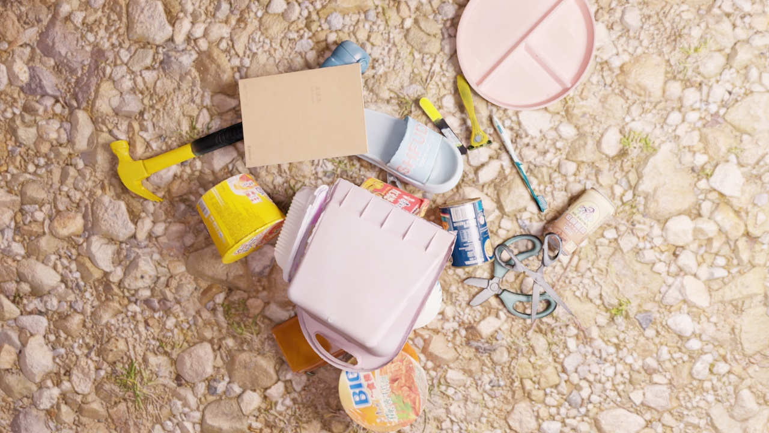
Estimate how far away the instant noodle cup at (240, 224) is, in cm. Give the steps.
Edge pixels: (213, 242), (276, 205)
Actual size ≈ 12.7 cm
Apparent size = √((276 - 213)² + (242 - 205)²) = 73 px
Focal length ≈ 550 px
Distance from the camera = focal length × actual size / apparent size = 550 × 12.7 / 73 = 95.7 cm
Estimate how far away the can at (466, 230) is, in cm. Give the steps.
Edge pixels: (458, 201), (474, 265)
Actual size ≈ 11.5 cm
Apparent size = √((474 - 458)² + (265 - 201)²) = 66 px
Distance from the camera = focal length × actual size / apparent size = 550 × 11.5 / 66 = 95.8 cm
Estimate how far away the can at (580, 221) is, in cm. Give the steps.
Edge pixels: (562, 251), (613, 203)
Actual size ≈ 11.9 cm
Apparent size = √((613 - 562)² + (251 - 203)²) = 70 px
Distance from the camera = focal length × actual size / apparent size = 550 × 11.9 / 70 = 93.5 cm
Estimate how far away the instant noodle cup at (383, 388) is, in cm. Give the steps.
Edge pixels: (343, 409), (425, 372)
Actual size ≈ 15.8 cm
Apparent size = √((425 - 343)² + (409 - 372)²) = 90 px
Distance from the camera = focal length × actual size / apparent size = 550 × 15.8 / 90 = 96.6 cm
